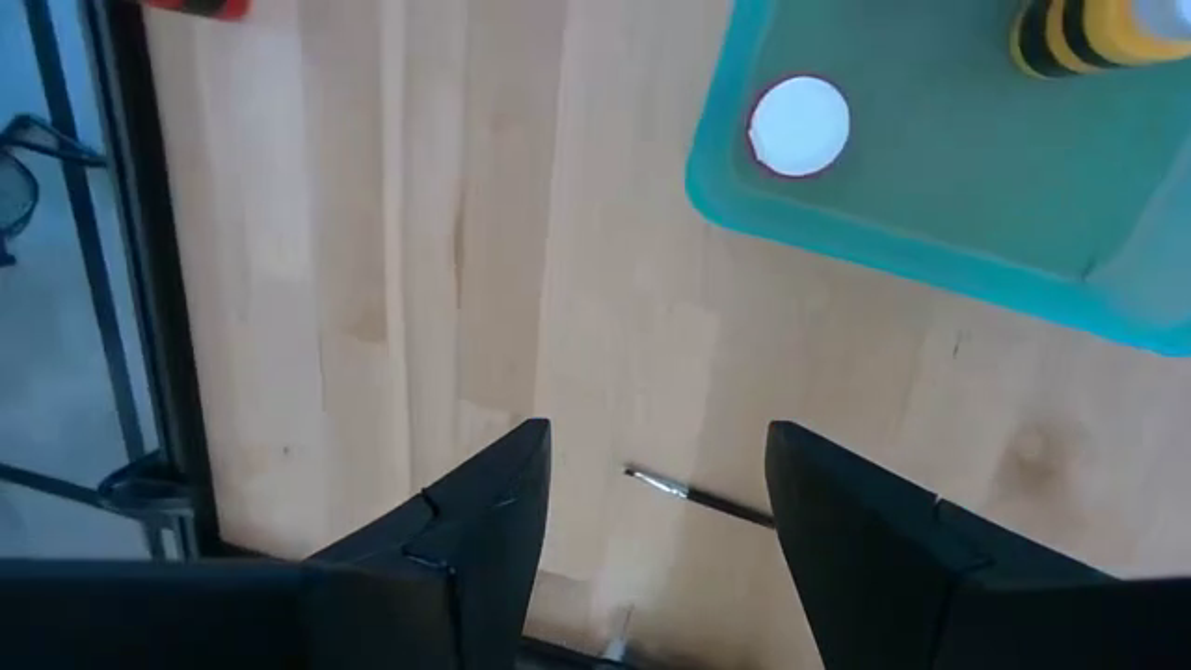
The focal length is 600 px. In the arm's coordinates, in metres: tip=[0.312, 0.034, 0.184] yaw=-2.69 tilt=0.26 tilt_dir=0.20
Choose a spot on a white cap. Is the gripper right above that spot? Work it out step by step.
White cap: at (801, 123)
Going straight down, the gripper lands at: (726, 271)
Gap right in the image ~ 0.024 m
Gap up in the image ~ 0.061 m
Image right, in the arm's axes = (cos(yaw), sin(yaw)) = (cos(-2.69), sin(-2.69)) = (-0.900, -0.436)
Image up, in the arm's axes = (-sin(yaw), cos(yaw)) = (0.436, -0.900)
Move = gap right * image right + gap up * image up = 0.024 * (-0.900, -0.436) + 0.061 * (0.436, -0.900) = (0.005, -0.065) m
Goal = tip + move = (0.312, 0.034) + (0.005, -0.065) = (0.317, -0.031) m
Distance to move = sqrt(0.005**2 + (-0.065)**2) = 0.065 m
Lined up (within 0.02 m)? 0.065 >= 0.02, so no
